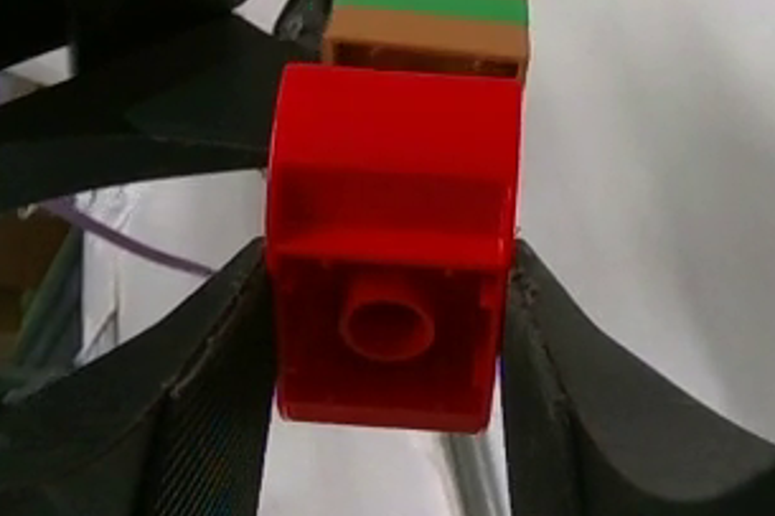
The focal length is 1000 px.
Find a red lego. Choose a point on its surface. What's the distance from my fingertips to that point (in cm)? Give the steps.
Where the fingertips would meet: at (393, 258), depth: about 14.9 cm
Red lego: at (392, 194), depth: about 12.3 cm
Forward = object depth - fingertip depth = 12.3 - 14.9 = -2.6 cm
Right of the fingertips: about 0.1 cm
Down from the fingertips: about -1.1 cm
Total distance = sqrt(forward^2 + right^2 + down^2) = sqrt((-2.6)^2 + 0.1^2 + (-1.1)^2) = 2.8 cm
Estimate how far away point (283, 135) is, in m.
0.125
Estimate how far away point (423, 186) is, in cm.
12.2
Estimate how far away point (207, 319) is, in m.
0.107
